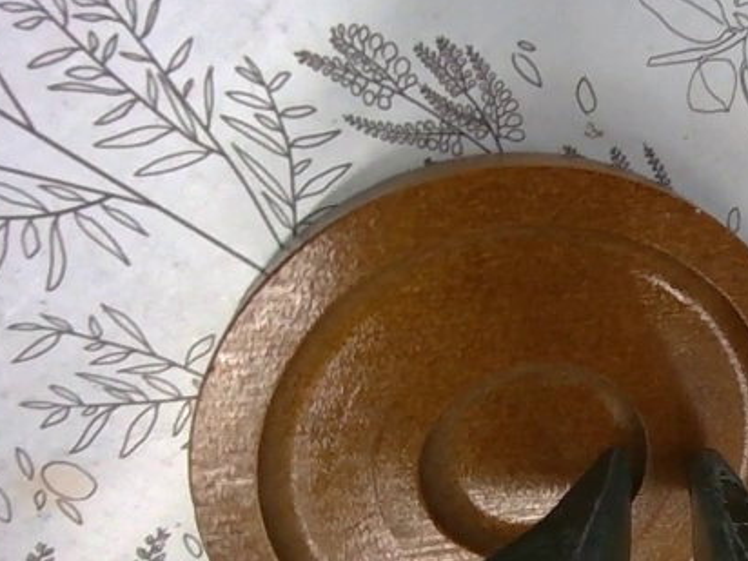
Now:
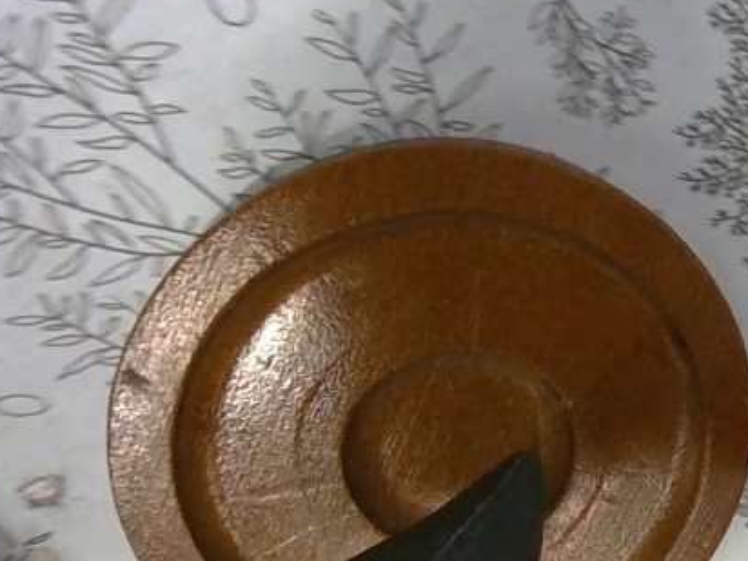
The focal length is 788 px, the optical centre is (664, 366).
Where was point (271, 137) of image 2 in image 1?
out of view
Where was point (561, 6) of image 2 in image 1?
out of view
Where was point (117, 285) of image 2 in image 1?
out of view
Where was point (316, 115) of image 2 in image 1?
out of view
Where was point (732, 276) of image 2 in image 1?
out of view
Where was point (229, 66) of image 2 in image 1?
out of view
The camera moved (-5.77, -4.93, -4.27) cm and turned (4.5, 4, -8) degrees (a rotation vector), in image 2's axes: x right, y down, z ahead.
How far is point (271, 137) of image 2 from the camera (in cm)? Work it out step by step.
In image 1: out of view, so can't triangulate
Estimated depth ≈ 12.1 cm
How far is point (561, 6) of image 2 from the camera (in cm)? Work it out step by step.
In image 1: out of view, so can't triangulate
Estimated depth ≈ 12.7 cm
